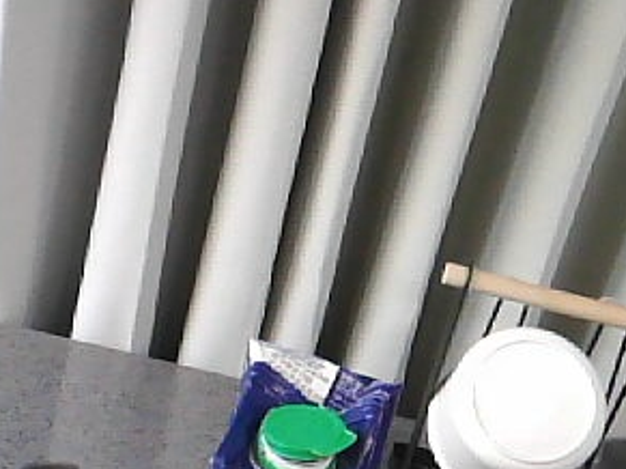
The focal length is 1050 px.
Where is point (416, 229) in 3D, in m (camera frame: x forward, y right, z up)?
(0.774, 0.076, 0.004)

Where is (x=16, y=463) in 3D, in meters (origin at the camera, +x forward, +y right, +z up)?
(0.652, -0.181, -0.140)

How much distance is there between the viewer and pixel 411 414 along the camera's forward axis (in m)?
0.832

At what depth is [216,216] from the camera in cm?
79.5

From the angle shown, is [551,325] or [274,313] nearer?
[551,325]

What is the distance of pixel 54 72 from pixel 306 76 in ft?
0.595

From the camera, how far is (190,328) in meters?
0.825

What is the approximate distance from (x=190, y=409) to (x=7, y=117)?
243mm

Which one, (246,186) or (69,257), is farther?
(69,257)

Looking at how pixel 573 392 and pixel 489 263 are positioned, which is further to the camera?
pixel 489 263

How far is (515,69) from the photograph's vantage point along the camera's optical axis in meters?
0.753

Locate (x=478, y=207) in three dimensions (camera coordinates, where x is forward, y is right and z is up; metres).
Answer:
(0.789, 0.125, 0.020)

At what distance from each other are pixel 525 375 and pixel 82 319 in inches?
14.88

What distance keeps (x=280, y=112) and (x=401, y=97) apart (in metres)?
0.091

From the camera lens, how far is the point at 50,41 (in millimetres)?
755

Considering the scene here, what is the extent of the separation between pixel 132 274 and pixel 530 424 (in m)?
0.345

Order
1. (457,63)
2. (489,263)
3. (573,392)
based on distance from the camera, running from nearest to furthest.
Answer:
(573,392) → (457,63) → (489,263)

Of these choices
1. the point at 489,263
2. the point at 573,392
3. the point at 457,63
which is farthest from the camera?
the point at 489,263

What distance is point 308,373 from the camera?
417mm

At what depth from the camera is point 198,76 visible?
765 mm

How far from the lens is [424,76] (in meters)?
0.753

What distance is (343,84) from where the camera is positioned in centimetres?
74.2

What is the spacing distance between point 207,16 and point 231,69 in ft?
0.153
